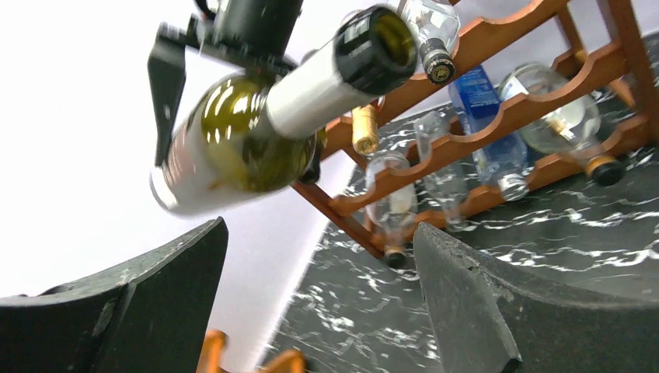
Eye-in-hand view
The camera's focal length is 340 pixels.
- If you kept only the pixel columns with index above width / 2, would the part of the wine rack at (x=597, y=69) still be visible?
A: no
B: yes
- B: yes
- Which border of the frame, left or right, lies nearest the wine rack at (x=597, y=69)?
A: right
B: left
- A: right
